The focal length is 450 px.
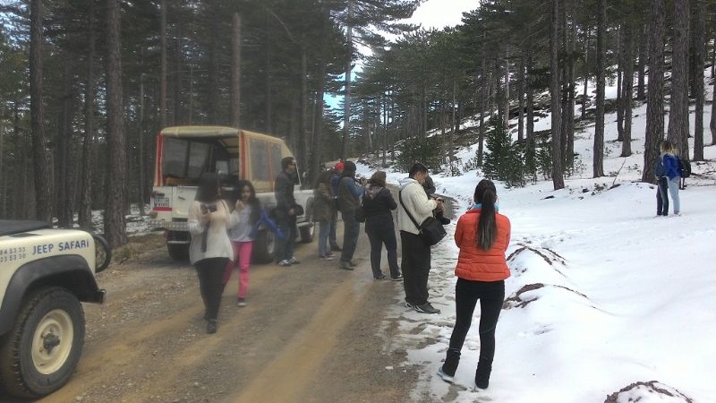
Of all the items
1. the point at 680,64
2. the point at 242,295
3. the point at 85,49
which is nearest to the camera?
the point at 242,295

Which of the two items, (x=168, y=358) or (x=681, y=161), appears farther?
(x=681, y=161)

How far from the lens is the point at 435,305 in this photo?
6402 mm

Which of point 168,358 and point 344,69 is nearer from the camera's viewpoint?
point 168,358

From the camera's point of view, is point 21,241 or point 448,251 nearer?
point 21,241

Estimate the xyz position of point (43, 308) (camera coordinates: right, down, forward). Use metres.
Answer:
(-2.68, 0.91, 3.86)

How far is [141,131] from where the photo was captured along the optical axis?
33.3 m

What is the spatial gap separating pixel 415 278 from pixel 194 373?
3040mm

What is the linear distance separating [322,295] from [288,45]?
23421mm

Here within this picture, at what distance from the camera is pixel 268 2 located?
21391 millimetres

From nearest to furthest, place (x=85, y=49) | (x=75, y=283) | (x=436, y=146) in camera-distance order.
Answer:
(x=75, y=283) → (x=85, y=49) → (x=436, y=146)

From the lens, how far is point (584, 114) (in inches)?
1783

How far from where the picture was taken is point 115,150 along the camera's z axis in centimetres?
1226

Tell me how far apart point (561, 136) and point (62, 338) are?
25.8 meters

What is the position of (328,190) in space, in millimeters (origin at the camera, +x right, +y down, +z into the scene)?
(-632, -236, 9547)

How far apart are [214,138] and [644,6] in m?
25.9

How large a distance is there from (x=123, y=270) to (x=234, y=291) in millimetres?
3301

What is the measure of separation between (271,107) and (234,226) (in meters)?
27.5

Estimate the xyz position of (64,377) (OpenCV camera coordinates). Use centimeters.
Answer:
(-263, 158, 406)

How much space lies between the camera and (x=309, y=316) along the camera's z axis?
608 centimetres

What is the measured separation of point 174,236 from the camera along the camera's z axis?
352 inches

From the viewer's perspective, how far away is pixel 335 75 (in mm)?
39094

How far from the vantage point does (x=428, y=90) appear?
55.6 meters
